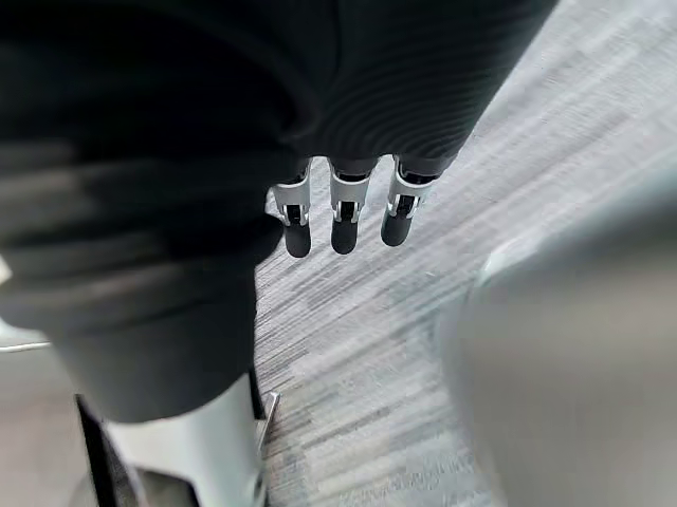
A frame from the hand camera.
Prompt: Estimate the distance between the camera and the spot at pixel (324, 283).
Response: 68 cm

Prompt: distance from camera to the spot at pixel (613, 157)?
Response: 48 cm

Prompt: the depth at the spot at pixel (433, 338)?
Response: 57 cm

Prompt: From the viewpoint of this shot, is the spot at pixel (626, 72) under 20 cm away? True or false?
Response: false

